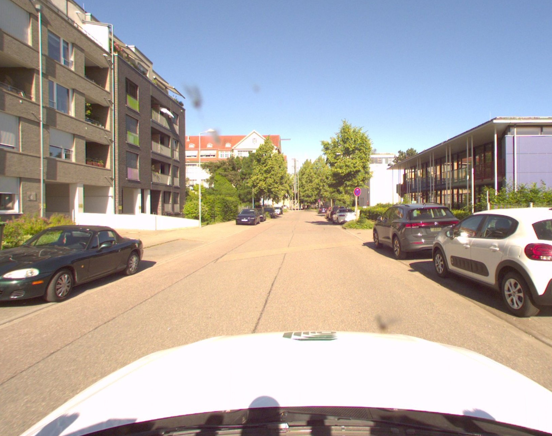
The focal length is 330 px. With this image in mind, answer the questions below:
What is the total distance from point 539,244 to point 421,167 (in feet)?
113

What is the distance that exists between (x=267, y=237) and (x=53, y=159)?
43.9 ft

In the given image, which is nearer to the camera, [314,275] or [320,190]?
[314,275]

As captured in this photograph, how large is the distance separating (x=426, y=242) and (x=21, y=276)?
8.67 metres

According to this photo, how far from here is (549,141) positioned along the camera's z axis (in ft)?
65.6

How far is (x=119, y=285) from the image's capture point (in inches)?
285

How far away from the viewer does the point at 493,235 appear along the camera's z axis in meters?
4.72

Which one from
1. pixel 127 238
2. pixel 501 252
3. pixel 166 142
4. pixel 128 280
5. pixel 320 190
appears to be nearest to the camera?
pixel 501 252

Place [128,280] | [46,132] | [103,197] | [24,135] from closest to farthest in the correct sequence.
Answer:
[128,280]
[24,135]
[46,132]
[103,197]

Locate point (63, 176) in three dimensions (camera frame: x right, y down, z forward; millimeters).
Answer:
(-12693, -2532, 21012)

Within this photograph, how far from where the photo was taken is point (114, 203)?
26172 mm

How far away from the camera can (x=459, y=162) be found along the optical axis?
1410 inches

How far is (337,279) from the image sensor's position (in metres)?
6.87

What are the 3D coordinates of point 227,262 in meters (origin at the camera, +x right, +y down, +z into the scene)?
(-1.36, 1.27, 9.72)

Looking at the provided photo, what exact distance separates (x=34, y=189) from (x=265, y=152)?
25.4m

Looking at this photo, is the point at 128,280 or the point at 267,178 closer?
the point at 128,280

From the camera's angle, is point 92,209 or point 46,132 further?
point 92,209

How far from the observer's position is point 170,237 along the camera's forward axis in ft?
57.3

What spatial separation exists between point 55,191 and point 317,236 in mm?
20578

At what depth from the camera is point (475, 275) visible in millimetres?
5450

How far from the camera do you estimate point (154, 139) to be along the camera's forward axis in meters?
33.2

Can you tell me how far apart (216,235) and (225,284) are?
11996mm

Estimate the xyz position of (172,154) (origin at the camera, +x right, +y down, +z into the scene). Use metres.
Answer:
(-10.97, -6.76, 36.22)
